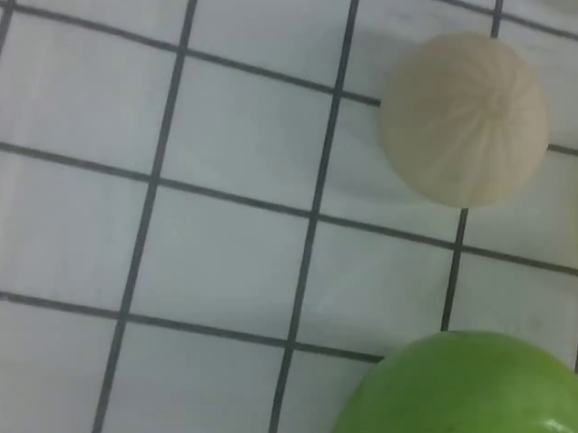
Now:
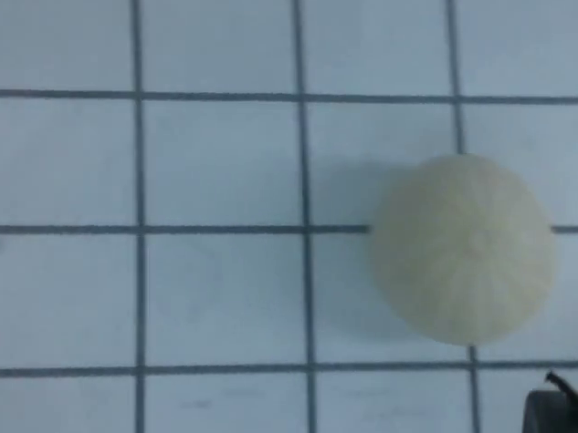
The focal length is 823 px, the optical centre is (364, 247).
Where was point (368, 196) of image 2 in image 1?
out of view
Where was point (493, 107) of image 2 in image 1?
out of view
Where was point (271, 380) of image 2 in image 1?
[471, 13]
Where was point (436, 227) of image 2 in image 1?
out of view
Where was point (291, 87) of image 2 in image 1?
out of view
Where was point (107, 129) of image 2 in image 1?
out of view
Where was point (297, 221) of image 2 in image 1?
out of view
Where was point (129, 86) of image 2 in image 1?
out of view
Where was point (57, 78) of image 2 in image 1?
out of view
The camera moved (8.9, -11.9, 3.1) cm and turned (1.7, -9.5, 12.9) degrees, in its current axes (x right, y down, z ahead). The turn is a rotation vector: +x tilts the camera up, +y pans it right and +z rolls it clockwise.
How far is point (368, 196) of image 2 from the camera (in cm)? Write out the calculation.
Same point in image 1: out of view, so can't triangulate
Depth by eye ~ 24.8 cm
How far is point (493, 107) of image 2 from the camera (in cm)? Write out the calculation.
Same point in image 1: out of view, so can't triangulate
Depth by eye ~ 25.5 cm
